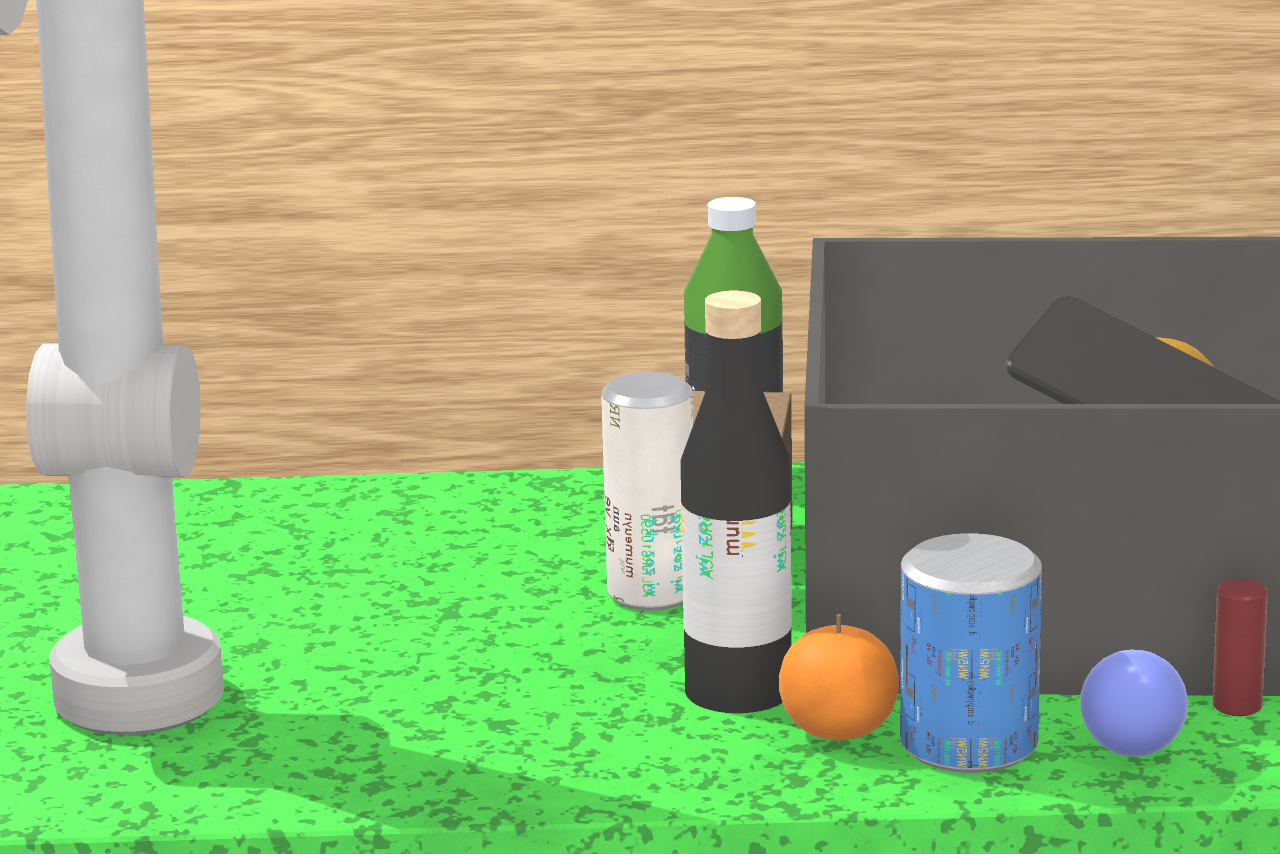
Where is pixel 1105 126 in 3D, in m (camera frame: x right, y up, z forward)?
(0.337, 0.218, 2.446)

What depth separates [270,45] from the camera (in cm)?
241.4

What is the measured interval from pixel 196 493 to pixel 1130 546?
25.72 inches

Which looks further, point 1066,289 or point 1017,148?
point 1017,148

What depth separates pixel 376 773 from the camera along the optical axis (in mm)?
1805

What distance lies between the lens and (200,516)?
2148mm

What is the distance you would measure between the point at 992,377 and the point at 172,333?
2.225 ft

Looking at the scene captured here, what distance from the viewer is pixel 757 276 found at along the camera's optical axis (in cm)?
210.3

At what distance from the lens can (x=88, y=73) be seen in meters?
1.755

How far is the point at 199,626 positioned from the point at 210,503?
273 millimetres

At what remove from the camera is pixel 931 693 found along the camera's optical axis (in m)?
1.776

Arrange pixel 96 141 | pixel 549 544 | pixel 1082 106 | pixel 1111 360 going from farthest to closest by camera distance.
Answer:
pixel 1082 106, pixel 549 544, pixel 1111 360, pixel 96 141

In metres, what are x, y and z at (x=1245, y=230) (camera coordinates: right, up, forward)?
(0.444, 0.144, 2.476)

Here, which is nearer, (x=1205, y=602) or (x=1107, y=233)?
(x=1205, y=602)

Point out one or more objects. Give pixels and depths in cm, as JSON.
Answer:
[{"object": "ball", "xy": [1134, 703], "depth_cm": 177.0}, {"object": "cylinder", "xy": [1239, 647], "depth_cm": 182.8}]

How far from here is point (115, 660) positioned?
6.096 ft

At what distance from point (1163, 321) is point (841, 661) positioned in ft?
1.375

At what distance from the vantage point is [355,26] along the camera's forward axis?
2.410m
